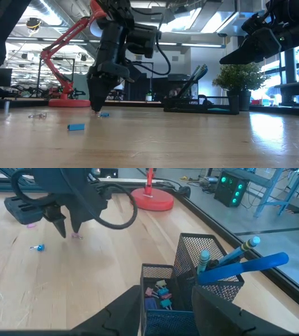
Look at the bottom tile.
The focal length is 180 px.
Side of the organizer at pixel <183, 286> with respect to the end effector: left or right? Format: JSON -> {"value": "right"}
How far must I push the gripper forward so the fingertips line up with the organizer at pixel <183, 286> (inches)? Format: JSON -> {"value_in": 6.1}
